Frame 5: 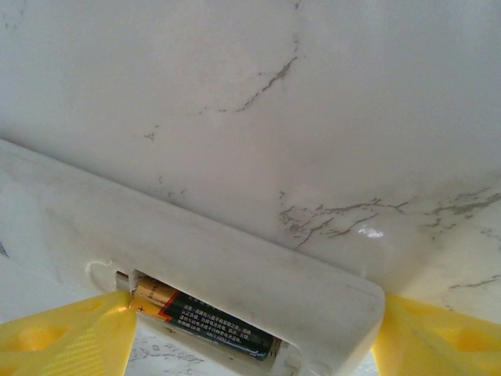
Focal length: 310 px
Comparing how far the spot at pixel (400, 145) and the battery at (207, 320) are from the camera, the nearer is the spot at pixel (400, 145).
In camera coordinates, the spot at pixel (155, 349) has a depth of 15.1 cm.
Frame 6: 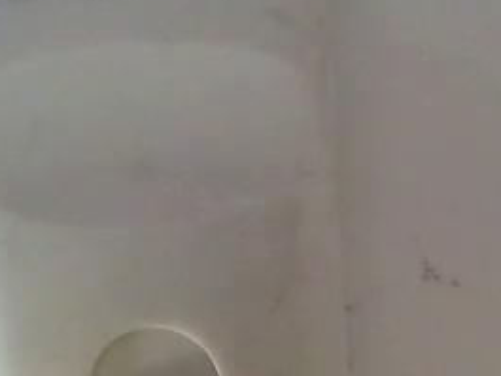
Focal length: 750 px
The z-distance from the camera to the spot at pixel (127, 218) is 9.2 cm.
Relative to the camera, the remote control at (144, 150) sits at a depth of 9.2 cm.
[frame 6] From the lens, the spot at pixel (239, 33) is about 9.1 cm away.
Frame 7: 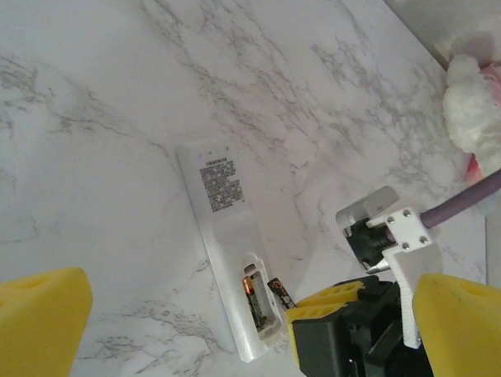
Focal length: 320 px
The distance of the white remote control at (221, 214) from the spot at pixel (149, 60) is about 13.1 cm.
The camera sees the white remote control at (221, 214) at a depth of 25.1 cm.
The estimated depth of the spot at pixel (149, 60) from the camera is 24.6 cm.
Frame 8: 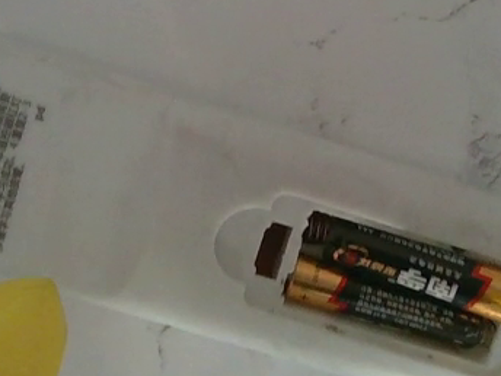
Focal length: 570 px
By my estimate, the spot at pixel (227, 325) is 12.2 cm from the camera.
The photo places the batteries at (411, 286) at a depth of 11.8 cm.
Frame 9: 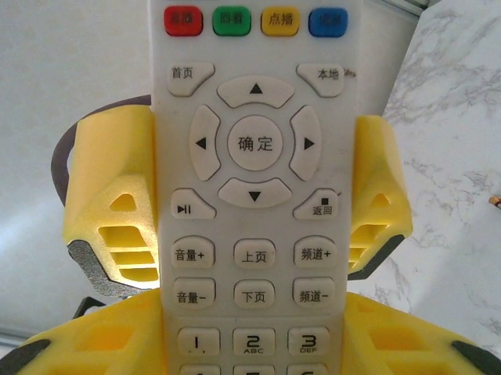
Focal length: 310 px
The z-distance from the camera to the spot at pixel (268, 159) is 7.1 cm.
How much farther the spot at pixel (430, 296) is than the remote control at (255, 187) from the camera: 34.7 cm.
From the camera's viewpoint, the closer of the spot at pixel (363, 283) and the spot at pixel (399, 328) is the spot at pixel (399, 328).
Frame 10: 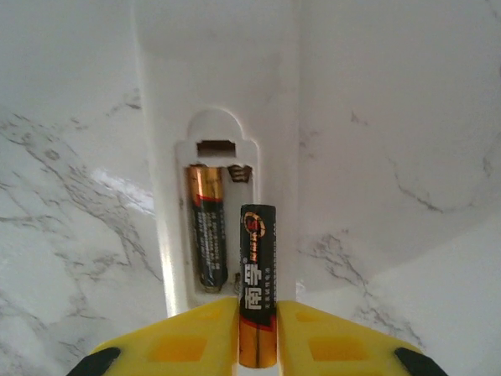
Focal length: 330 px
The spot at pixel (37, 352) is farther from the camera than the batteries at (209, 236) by 5.3 cm.
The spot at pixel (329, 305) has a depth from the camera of 13.4 cm.
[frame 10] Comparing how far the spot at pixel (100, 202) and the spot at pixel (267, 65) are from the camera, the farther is the spot at pixel (100, 202).
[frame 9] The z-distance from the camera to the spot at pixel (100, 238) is 7.6 cm.
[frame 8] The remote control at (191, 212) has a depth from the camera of 11.9 cm.
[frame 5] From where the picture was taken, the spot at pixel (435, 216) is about 7.2 cm away.
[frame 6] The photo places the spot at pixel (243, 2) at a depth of 9.1 cm.
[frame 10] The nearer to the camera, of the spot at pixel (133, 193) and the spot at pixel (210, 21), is the spot at pixel (210, 21).
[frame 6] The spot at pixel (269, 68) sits 9.1 cm from the camera.
